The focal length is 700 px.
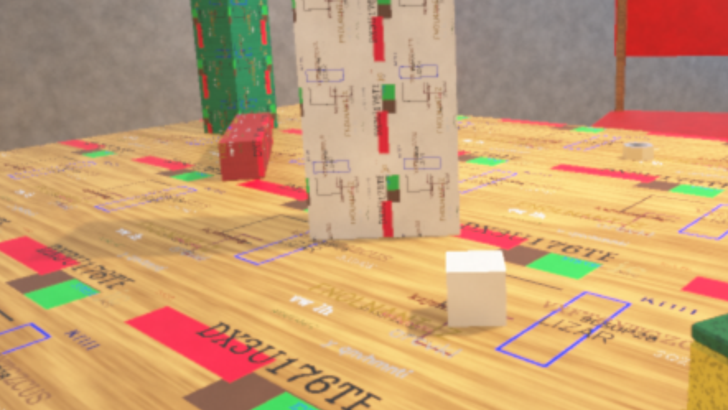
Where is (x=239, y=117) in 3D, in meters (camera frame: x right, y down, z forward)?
(-0.142, -0.102, 0.805)

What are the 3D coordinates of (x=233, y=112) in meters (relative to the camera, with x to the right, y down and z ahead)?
(-0.168, -0.121, 0.904)

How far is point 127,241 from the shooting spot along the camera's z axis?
504 mm

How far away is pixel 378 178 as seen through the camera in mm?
463

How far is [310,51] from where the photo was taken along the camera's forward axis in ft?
1.46

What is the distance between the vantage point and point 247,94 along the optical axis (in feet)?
2.98

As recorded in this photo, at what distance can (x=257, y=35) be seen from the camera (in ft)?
2.98

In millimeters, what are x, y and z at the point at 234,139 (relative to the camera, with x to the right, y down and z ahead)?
(-122, -64, 667)

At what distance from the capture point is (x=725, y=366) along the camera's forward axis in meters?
0.22

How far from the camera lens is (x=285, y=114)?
1084mm

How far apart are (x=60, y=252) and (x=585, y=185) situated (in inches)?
15.90

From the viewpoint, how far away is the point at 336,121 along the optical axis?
17.90 inches

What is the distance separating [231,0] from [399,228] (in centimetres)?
51.3

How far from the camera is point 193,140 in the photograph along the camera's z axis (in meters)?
0.89
